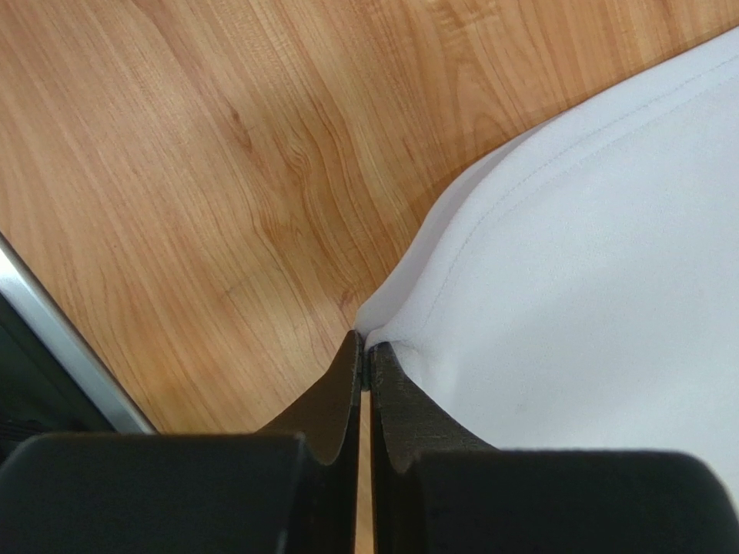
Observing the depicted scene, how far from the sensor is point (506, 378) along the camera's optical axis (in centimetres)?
21.5

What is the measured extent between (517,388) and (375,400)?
5.52 inches

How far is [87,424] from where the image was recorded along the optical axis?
0.175 meters

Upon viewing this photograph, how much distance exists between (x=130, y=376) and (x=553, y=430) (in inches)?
7.10

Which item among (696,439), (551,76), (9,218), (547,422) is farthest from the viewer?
(696,439)

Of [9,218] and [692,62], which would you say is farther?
[692,62]

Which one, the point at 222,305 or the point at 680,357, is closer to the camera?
the point at 222,305

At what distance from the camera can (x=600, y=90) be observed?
0.195 m

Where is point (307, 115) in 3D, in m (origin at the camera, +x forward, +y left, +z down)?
(0.174, 0.022, -0.056)

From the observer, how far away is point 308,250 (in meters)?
0.186

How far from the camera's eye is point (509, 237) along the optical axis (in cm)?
20.0

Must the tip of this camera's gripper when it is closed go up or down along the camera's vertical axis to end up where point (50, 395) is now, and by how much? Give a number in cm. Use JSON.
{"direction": "down", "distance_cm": 2.1}

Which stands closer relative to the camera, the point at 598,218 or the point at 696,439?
the point at 598,218

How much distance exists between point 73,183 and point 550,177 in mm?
172

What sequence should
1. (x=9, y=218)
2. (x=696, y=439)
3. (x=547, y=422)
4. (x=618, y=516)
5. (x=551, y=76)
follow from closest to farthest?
(x=618, y=516), (x=9, y=218), (x=551, y=76), (x=547, y=422), (x=696, y=439)

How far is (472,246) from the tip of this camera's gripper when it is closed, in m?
0.071

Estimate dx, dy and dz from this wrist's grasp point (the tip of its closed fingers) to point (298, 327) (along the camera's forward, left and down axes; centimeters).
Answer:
(4.4, 2.7, -0.1)

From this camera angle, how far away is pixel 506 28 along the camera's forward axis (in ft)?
0.594

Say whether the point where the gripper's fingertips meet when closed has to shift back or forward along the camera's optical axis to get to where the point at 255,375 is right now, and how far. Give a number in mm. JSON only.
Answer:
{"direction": "forward", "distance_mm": 46}

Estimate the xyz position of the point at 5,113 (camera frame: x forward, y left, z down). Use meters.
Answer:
(0.155, 0.114, -0.051)

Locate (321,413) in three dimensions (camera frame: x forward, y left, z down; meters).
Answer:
(0.086, 0.008, 0.024)

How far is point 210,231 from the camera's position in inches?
6.97

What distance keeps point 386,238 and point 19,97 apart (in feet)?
0.420

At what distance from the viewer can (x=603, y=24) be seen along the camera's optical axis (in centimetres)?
18.8

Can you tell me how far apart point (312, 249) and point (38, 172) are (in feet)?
0.305

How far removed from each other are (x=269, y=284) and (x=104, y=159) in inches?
2.71

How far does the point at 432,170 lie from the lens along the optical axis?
188 mm
